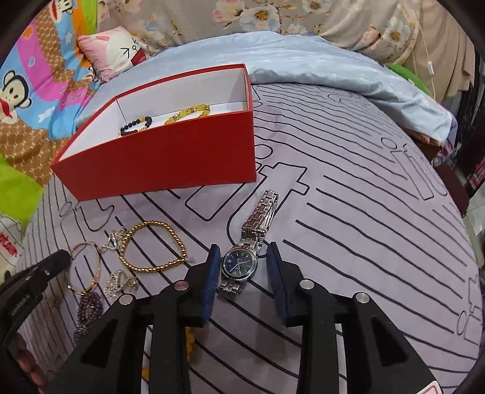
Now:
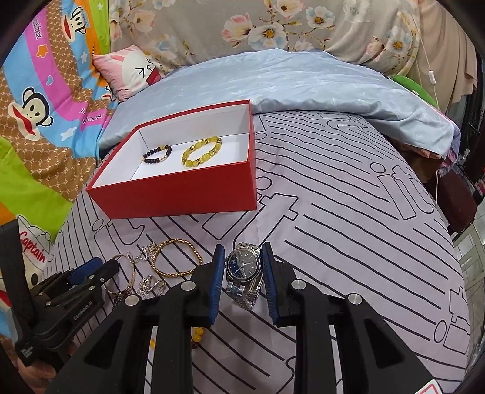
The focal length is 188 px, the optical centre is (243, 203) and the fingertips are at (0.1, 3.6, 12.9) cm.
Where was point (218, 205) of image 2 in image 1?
[207, 175]
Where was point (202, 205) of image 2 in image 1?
[186, 176]
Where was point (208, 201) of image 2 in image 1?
[194, 170]
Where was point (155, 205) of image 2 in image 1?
[128, 179]
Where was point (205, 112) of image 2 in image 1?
[193, 77]
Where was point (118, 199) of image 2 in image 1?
[86, 174]
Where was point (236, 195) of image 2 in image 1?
[231, 160]
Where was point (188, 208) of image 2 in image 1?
[168, 182]
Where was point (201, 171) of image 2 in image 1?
[187, 124]
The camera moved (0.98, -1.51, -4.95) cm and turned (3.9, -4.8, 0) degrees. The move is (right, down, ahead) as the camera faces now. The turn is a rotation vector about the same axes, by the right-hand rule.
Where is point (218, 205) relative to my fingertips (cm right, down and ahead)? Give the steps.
In image 1: (207, 175)
Lens distortion: small
With the camera's turn undone = (207, 175) rotated by (-3.9, 4.8, 0) degrees = (223, 188)
Parallax in y = 188 - 205 = -17 px
Pixels from centre = 188 - 203 = -15 px
Depth = (focal length * move down - pixels from centre * move ahead) / parallax = (188 * (-1.51) - (-15) * (-4.95)) / (-17) = (-283.88 - 74.25) / (-17) = -358.13 / (-17) = 21.1 cm
Right of the camera = (x - centre x) * depth / focal length = (218 - 243) * 21.1 / 188 = -2.8 cm
Down from the camera = (y - centre y) * depth / focal length = (205 - 203) * 21.1 / 188 = 0.2 cm
Offset = (right, down, depth) - fingertips = (-2.8, 0.2, 21.1) - (0.1, 3.6, 12.9) = (-2.9, -3.4, 8.2) cm
Would the fingertips close on that exact spot? no
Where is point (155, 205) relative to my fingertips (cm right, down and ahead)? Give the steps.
In image 1: (128, 179)
Lens distortion: too large to triangulate
Depth ~ 20.9 cm
Right of the camera ~ -10.6 cm
Down from the camera ~ 0.1 cm
Offset = (right, down, depth) - fingertips = (-10.6, 0.1, 20.9) - (0.1, 3.6, 12.9) = (-10.7, -3.5, 8.0) cm
Would the fingertips close on that exact spot? no
